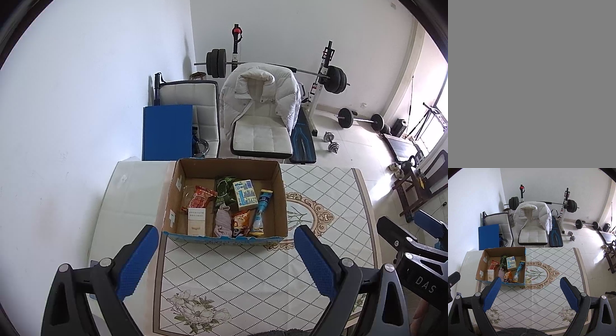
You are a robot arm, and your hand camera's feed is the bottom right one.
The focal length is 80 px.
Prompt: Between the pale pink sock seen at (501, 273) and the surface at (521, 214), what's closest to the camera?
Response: That would be the pale pink sock seen at (501, 273).

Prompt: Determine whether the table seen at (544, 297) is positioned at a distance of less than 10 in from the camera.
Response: No.

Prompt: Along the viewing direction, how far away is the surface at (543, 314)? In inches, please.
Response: Approximately 15 in.

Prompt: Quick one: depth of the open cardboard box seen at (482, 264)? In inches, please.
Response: 20 in.

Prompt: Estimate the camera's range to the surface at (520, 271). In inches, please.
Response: 22 in.

